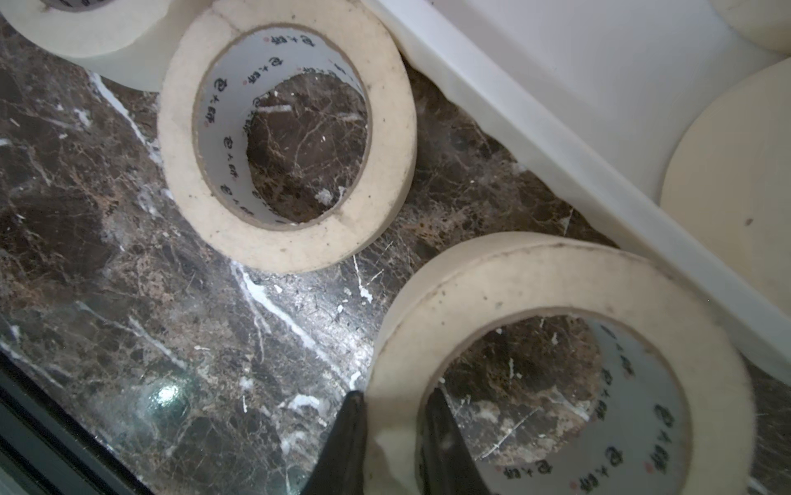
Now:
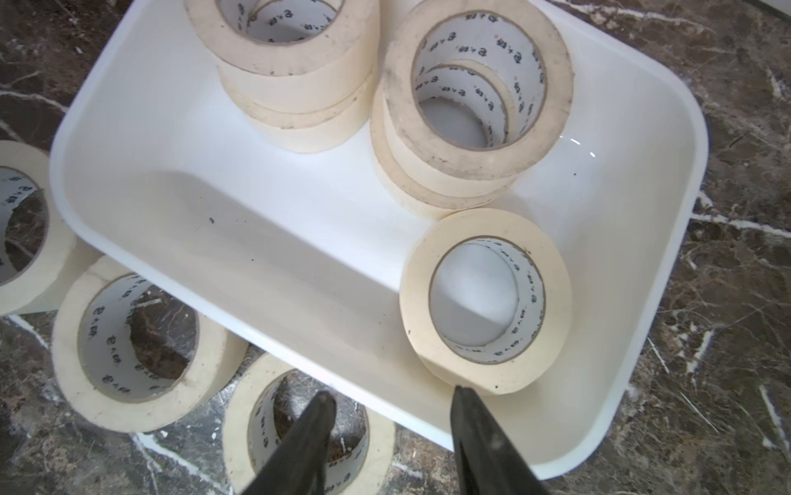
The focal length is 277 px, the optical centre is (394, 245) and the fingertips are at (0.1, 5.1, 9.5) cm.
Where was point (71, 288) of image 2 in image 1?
[185, 35]
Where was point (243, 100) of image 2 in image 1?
out of view
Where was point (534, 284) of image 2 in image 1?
out of view
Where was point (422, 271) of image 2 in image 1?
out of view
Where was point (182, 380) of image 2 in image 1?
[336, 214]
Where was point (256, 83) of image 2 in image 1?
out of view
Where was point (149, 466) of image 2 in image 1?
[256, 322]
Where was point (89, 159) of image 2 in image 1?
out of view
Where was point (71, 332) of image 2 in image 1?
[184, 103]
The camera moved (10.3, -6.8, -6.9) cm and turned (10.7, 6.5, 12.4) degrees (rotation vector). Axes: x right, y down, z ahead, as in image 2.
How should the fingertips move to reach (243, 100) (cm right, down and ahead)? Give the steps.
In image 1: out of view, so can't triangulate
Estimated depth: about 19.1 cm
Right of the camera: about -10.4 cm
Down from the camera: about -9.3 cm
Offset = (right, down, depth) - fingertips = (-10.4, -9.3, 19.1) - (0.1, 5.1, 9.5) = (-10.5, -14.4, 9.6) cm
If I closed now, would that point be between the fingertips? no
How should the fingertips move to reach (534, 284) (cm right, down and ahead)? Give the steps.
In image 1: out of view, so can't triangulate
Estimated depth: about 20.3 cm
Right of the camera: about 10.3 cm
Down from the camera: about 2.7 cm
Offset = (right, down, depth) - fingertips = (10.3, 2.7, 20.3) - (0.1, 5.1, 9.5) = (10.2, -2.4, 10.8) cm
If I closed now, would that point be between the fingertips? no
